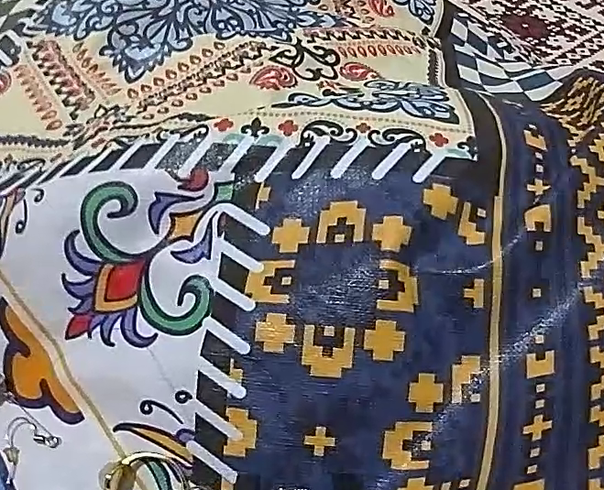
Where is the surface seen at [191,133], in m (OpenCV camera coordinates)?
(-0.030, -0.031, 0.153)

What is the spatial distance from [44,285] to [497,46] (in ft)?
0.931

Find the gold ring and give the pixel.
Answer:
[146,483]

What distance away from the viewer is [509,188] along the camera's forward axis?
138 mm

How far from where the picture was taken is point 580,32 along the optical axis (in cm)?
37.9

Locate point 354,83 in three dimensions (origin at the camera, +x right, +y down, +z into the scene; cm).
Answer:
(1.8, -5.7, 19.3)

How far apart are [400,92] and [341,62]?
0.128 feet

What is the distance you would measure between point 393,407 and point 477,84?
159 millimetres

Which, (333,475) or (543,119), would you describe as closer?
(333,475)

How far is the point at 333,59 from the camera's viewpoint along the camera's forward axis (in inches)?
7.94

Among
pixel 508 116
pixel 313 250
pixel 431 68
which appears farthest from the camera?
pixel 431 68

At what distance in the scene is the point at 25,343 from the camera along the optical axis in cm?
14.3

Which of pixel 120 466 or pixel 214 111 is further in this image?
pixel 214 111

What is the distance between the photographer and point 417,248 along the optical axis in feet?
0.431

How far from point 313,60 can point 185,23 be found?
2.40 inches

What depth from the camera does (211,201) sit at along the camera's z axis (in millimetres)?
148

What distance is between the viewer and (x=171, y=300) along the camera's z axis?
14.0 cm

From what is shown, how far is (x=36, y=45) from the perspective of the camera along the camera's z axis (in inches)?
7.90
